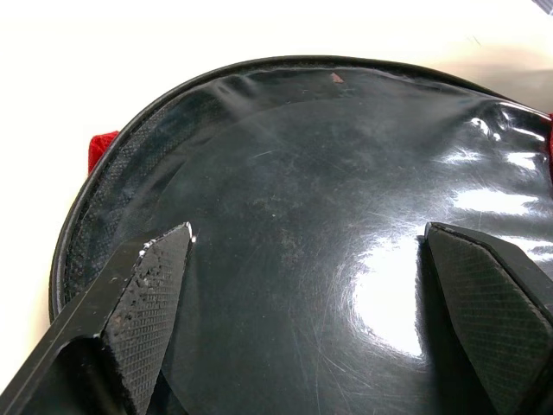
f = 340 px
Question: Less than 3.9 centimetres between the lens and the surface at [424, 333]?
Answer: no

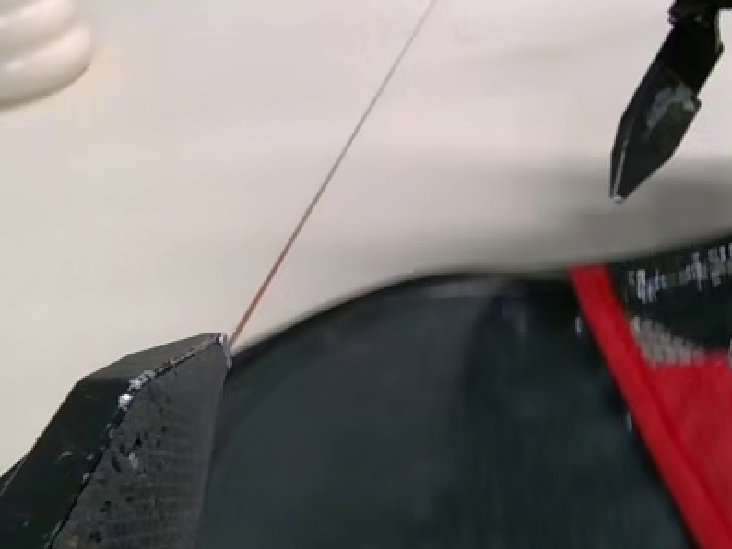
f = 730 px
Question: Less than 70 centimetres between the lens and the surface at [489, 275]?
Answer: yes

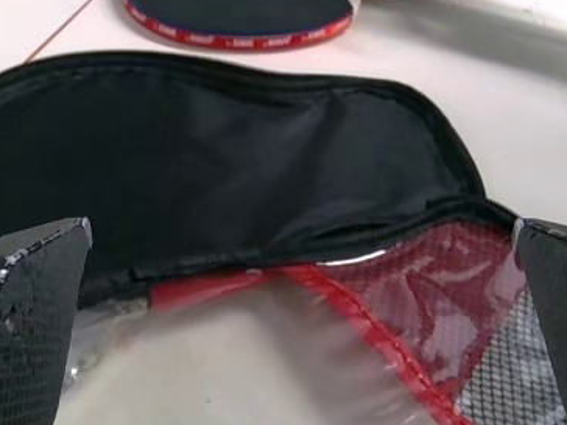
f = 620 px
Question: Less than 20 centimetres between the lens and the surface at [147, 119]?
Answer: no

